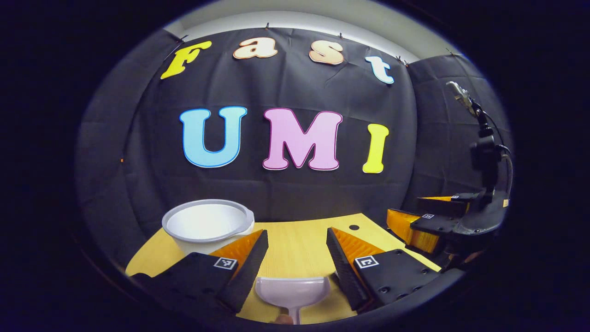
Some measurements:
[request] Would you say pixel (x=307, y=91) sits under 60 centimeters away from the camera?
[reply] yes
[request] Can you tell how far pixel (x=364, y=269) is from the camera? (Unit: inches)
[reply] Depth: 2.2 inches.
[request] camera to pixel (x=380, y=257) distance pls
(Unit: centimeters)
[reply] Depth: 6.7 centimeters.
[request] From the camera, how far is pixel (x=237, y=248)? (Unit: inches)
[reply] Its depth is about 3.9 inches.
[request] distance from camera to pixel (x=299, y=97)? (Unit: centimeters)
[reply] 36.3 centimeters or so.
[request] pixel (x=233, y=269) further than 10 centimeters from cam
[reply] no
